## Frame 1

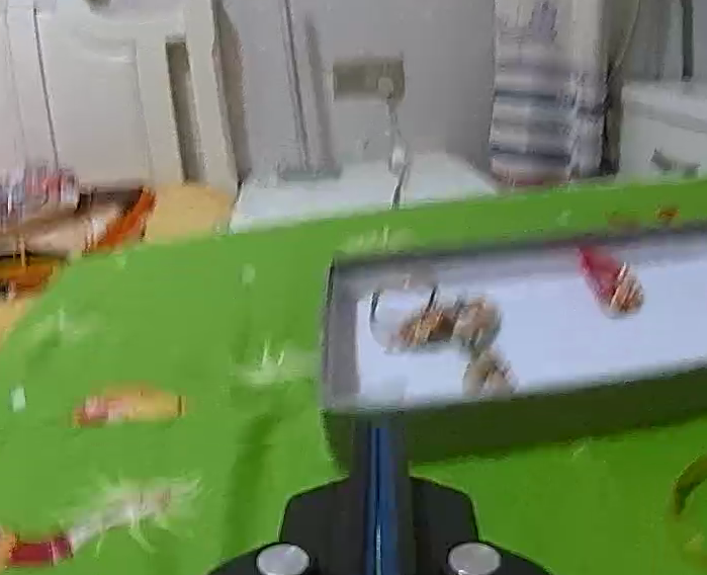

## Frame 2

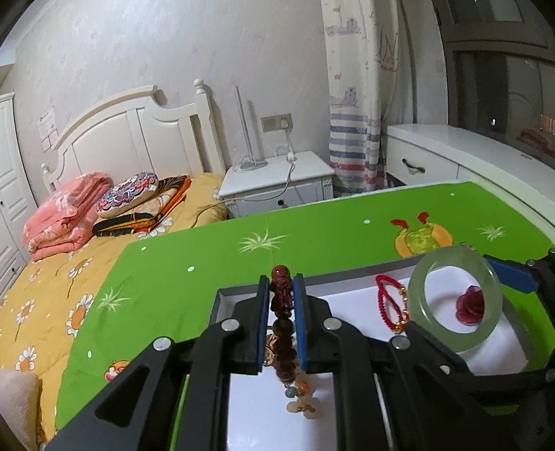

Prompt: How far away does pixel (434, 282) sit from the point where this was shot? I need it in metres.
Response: About 0.20 meters.

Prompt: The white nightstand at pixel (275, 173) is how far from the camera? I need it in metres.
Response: About 1.03 meters.

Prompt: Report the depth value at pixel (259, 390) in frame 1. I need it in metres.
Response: About 0.32 meters.

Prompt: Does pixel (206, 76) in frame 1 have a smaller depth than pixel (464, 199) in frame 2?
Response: No.

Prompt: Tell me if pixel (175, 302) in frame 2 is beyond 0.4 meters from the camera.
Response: No.

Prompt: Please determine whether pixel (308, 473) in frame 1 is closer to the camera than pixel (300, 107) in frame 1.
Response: Yes.

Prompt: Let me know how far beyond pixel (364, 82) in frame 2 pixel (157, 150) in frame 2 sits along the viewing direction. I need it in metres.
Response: About 0.44 meters.

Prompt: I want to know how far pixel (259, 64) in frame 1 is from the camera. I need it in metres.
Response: About 1.41 meters.

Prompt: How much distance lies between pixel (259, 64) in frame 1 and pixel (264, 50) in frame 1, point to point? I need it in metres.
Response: About 0.04 meters.

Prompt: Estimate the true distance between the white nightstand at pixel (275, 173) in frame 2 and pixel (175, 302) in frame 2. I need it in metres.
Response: About 0.85 meters.

